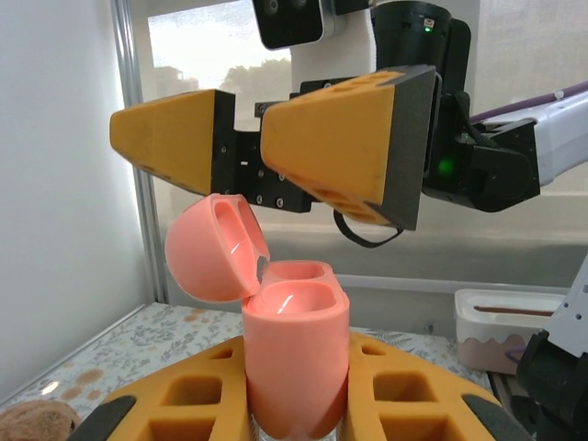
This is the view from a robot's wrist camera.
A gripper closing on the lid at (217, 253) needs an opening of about 2cm.
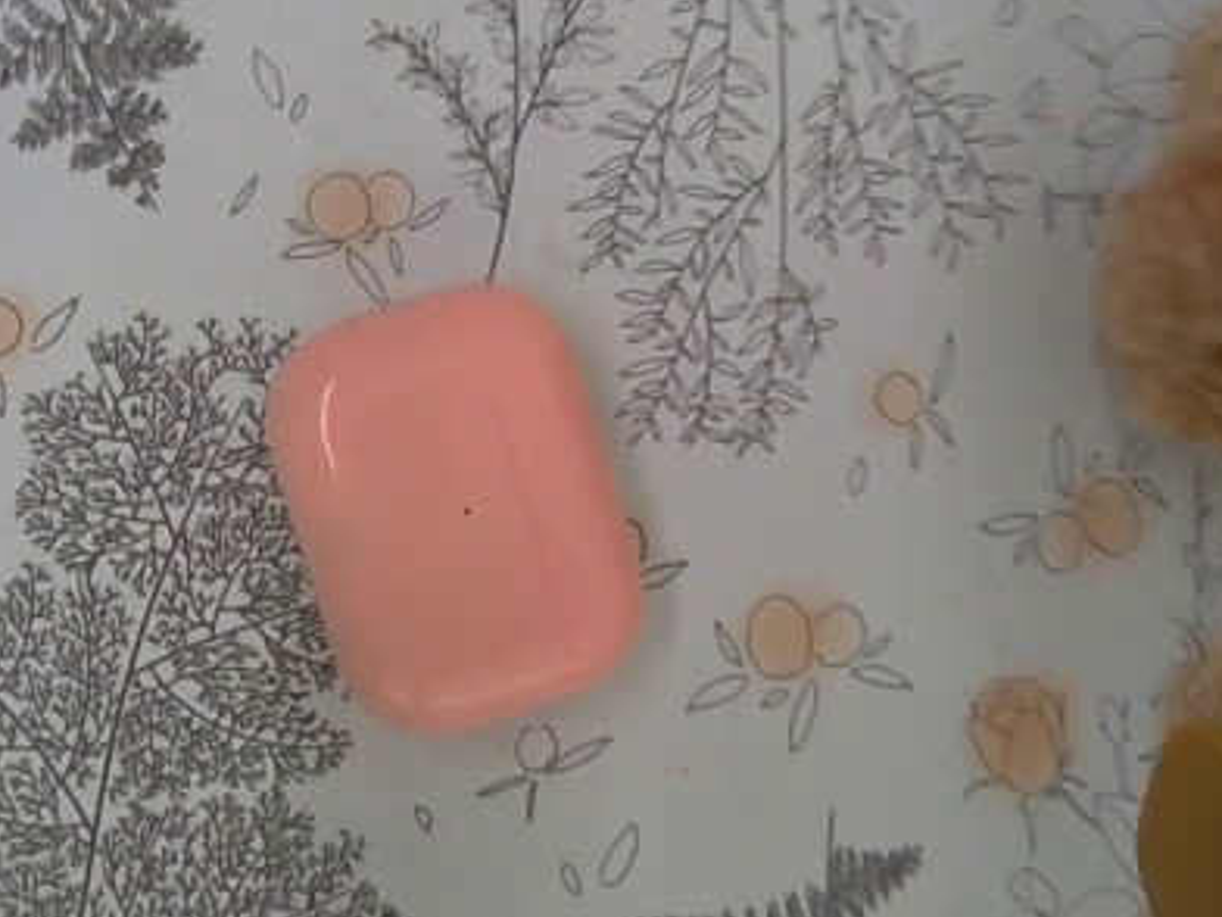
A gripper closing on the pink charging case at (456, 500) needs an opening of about 4cm.
